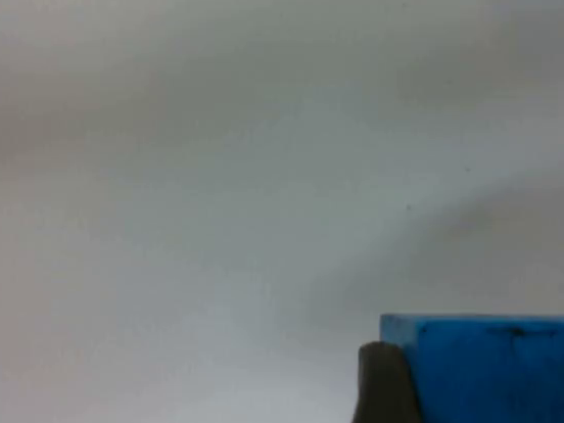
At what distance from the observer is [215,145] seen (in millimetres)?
211

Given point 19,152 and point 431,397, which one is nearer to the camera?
point 431,397

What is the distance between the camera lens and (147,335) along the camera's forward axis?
0.681 ft

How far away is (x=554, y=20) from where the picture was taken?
20.5cm

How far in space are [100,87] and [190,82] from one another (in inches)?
1.21

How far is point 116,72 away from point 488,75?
0.12 metres

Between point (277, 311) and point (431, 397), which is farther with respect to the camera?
point (277, 311)

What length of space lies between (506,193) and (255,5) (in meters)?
0.10

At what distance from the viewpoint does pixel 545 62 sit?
0.20 metres

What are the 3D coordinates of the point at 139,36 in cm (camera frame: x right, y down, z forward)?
(-4.9, -6.0, 21.6)

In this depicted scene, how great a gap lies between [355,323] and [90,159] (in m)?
0.10

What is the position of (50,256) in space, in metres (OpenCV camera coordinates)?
(-0.078, 0.015, 0.212)

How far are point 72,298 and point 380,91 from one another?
12.4 cm

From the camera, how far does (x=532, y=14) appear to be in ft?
0.68

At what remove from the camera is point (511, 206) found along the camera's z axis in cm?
20.2

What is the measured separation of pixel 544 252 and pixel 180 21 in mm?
143

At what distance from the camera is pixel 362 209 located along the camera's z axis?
20.5cm

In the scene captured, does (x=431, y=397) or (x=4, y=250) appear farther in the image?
(x=4, y=250)

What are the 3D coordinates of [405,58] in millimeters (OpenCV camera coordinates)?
(41, -51, 208)

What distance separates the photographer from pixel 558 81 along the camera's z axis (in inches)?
8.01

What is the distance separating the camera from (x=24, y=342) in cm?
21.1
